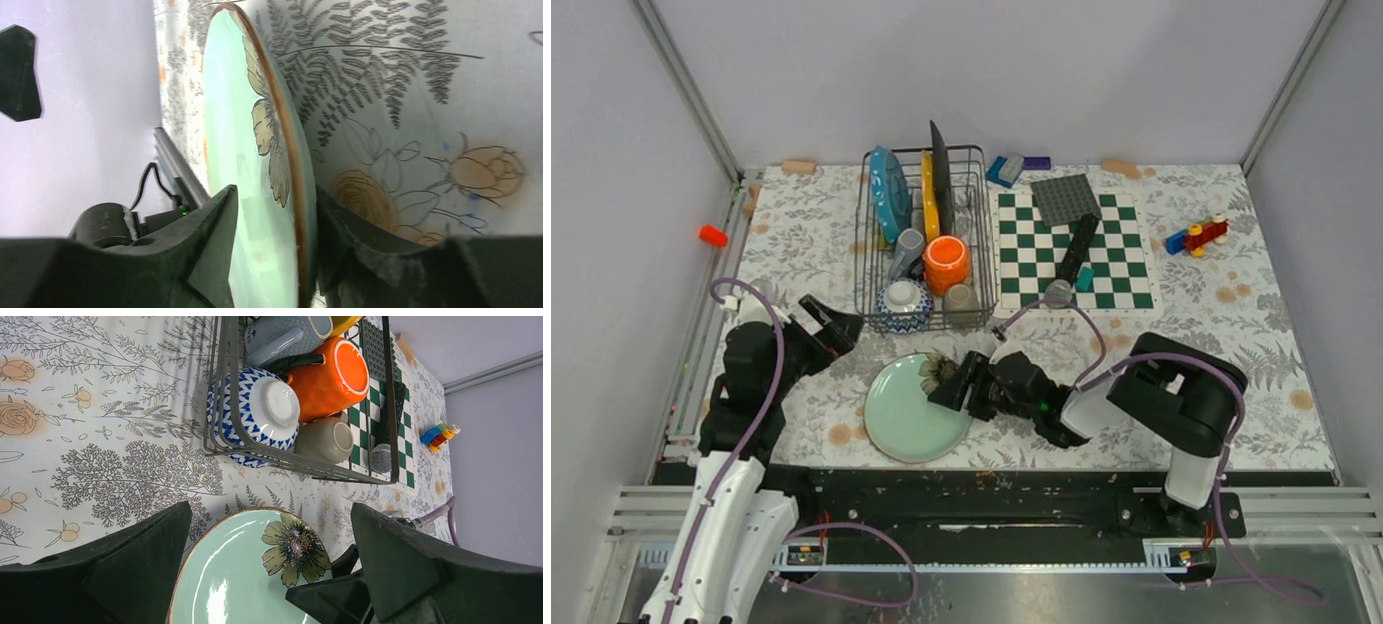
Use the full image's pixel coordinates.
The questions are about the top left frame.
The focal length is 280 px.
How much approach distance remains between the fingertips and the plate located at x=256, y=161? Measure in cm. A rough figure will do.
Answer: 4
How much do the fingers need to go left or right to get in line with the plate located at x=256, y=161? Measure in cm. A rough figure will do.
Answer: left 1
